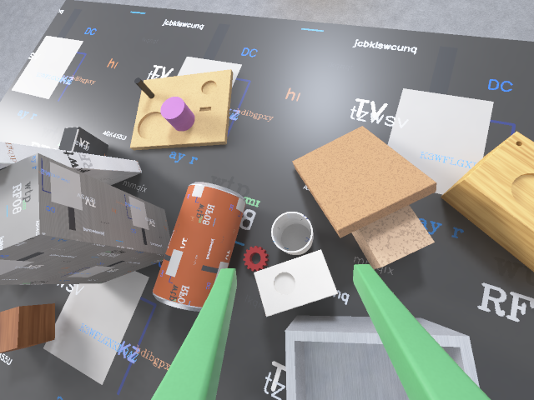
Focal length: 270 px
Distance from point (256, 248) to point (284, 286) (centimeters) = 8
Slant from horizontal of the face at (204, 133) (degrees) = 0
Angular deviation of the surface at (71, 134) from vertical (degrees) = 89
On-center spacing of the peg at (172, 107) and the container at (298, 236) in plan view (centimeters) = 23
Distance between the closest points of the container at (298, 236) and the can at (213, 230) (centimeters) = 4
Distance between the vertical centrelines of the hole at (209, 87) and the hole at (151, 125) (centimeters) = 10
